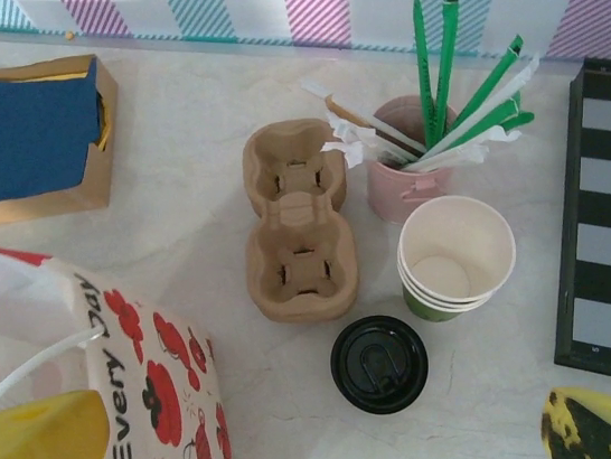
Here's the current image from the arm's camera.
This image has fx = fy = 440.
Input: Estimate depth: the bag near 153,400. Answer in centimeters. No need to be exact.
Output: about 27 cm
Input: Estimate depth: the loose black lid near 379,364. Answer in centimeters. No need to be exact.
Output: about 42 cm
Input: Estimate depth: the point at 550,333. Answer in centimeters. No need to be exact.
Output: about 44 cm
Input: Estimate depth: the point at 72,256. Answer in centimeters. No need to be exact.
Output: about 55 cm
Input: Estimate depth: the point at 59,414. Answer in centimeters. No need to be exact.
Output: about 8 cm
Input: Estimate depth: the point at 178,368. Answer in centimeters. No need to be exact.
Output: about 33 cm
